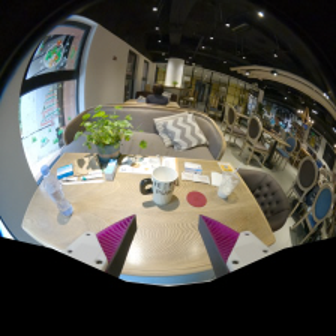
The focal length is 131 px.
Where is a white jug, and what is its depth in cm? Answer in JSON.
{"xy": [162, 185], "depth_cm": 42.9}
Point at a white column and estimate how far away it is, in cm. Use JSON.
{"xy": [174, 71], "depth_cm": 409.6}
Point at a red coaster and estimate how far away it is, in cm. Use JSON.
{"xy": [197, 198], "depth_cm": 54.8}
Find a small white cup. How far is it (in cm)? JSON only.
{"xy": [224, 183], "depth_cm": 53.2}
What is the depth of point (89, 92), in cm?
147.4
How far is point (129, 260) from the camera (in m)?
0.301
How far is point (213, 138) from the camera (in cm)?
138.0
